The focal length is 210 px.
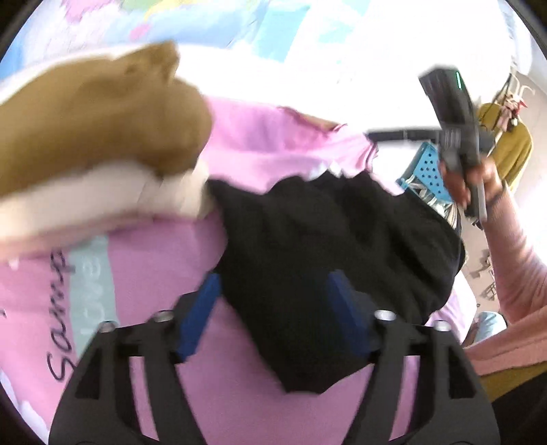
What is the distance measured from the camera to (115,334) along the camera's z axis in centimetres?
5.7

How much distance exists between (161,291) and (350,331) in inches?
5.32

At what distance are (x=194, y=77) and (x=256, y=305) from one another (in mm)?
354

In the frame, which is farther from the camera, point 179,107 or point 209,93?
point 209,93

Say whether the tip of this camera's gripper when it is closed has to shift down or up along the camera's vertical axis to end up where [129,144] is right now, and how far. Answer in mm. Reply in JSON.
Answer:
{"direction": "up", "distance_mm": 91}

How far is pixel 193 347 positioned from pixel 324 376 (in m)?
0.09

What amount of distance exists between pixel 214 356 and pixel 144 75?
0.21 m

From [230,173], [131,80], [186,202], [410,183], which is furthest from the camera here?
[410,183]

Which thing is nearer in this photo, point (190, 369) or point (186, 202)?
point (190, 369)

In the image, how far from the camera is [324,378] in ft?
0.36

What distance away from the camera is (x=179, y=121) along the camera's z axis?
141 millimetres

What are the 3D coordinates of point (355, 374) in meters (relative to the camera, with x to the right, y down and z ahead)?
(0.068, 0.127, 0.132)

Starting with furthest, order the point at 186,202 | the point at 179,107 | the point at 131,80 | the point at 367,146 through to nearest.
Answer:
the point at 367,146
the point at 186,202
the point at 179,107
the point at 131,80

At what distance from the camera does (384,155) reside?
65.9 cm

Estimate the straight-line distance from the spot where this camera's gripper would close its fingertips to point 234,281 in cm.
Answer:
4.3

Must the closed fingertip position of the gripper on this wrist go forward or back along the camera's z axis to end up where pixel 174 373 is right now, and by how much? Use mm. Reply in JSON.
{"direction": "back", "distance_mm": 85}

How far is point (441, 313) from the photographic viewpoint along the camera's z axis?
20.7cm

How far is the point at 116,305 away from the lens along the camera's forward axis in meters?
0.12

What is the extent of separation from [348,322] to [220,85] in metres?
0.39

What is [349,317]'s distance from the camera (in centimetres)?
7.8

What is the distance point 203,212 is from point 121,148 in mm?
107

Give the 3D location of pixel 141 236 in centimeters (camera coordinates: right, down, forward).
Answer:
(-12.2, 1.2, 16.6)

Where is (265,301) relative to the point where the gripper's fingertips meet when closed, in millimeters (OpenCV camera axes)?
(-6, 21, 12)

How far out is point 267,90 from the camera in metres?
0.35

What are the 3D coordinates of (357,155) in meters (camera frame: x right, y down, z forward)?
(0.239, -0.193, 0.553)

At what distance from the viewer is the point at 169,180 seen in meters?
0.17

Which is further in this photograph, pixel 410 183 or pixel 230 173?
pixel 410 183
